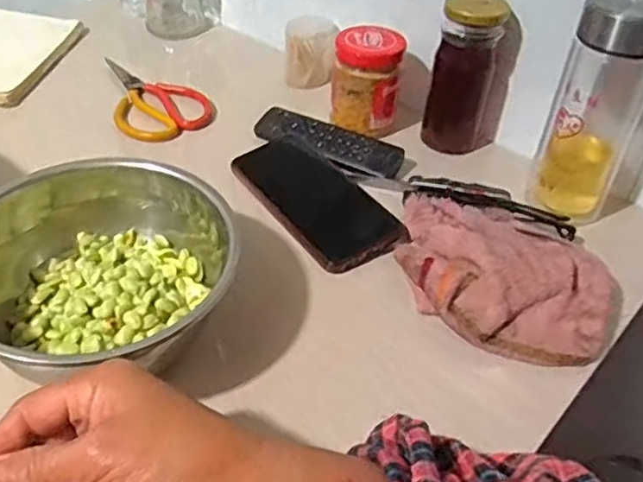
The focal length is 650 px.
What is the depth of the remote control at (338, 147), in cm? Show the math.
Edges: (259, 120), (401, 168)
Real span across the view ≈ 14.7 cm
Span in the image = sqrt((401 - 259)^2 + (168 - 120)^2) = 150 px
Distance = focal length * real span / span in the image = 650 * 14.7 / 150 = 63.7 cm
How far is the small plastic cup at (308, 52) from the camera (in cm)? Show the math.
Edges: (312, 15), (312, 88)
Real span across the view ≈ 8.4 cm
Span in the image = 88 - 15 = 73 px
Distance = focal length * real span / span in the image = 650 * 8.4 / 73 = 74.8 cm
